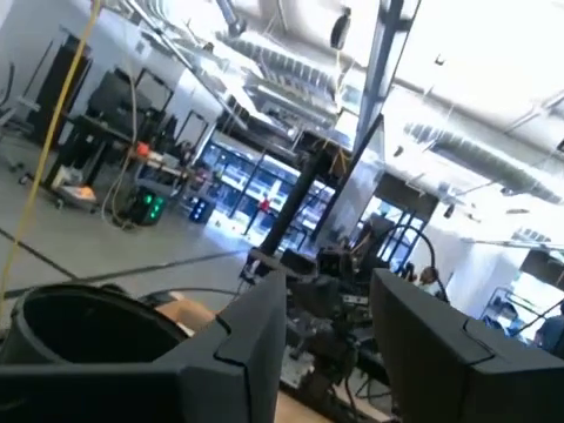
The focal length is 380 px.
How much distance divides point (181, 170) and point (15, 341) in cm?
513.6

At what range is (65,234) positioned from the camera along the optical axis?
328.0 centimetres

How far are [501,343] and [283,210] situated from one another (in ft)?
3.856

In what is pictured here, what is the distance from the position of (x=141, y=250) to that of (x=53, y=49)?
2.831m

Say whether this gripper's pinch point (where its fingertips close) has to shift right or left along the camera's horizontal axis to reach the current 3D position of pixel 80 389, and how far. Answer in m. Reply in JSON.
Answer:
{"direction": "left", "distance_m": 0.032}

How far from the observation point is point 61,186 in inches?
166.93

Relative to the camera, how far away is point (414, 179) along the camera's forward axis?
4932 millimetres

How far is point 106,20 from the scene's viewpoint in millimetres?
4664

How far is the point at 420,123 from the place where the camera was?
429.1 centimetres

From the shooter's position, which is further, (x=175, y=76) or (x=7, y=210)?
(x=175, y=76)

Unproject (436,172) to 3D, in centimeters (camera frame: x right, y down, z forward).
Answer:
(201.2, -51.2, 490.3)

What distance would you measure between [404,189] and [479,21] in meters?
2.373

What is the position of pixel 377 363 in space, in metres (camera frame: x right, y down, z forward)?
(0.265, 0.422, 1.041)

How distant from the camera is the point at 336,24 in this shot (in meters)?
3.553

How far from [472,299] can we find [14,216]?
5.004 meters

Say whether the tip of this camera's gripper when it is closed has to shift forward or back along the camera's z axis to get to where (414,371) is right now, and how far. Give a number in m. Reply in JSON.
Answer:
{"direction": "back", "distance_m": 0.034}

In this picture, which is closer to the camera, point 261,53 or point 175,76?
point 261,53

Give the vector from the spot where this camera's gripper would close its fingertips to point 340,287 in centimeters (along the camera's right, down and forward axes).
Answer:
(8.0, 10.0, 49.4)

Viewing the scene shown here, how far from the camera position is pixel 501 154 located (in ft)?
13.061

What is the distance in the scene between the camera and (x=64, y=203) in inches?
157.57

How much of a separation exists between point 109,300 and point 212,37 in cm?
511.8

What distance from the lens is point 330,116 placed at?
5.243 m

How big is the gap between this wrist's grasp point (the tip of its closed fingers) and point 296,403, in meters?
0.663

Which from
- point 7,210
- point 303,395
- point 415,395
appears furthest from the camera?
point 7,210

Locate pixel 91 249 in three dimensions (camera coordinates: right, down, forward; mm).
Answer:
(-1601, 321, 3213)

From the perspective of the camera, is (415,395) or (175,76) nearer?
(415,395)

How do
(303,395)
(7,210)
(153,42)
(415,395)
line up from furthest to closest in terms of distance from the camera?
(153,42), (7,210), (303,395), (415,395)
